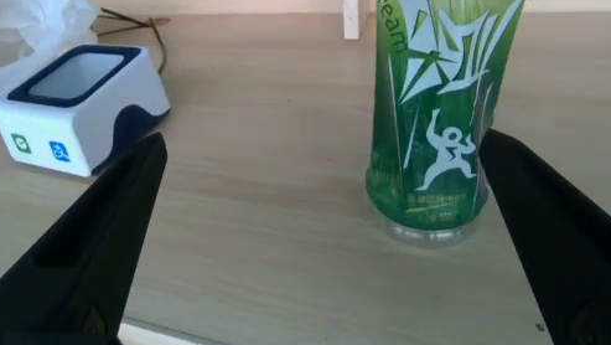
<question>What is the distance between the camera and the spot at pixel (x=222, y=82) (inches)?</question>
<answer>18.0 in</answer>
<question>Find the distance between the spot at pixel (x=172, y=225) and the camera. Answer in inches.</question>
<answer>11.2 in</answer>
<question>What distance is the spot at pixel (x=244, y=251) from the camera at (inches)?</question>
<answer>10.2 in</answer>
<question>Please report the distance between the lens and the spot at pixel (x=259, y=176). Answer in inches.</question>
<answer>12.4 in</answer>
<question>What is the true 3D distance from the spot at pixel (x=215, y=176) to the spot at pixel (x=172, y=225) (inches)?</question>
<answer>2.2 in</answer>
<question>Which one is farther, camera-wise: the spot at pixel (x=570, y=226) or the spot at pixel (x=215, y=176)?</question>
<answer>the spot at pixel (x=215, y=176)</answer>
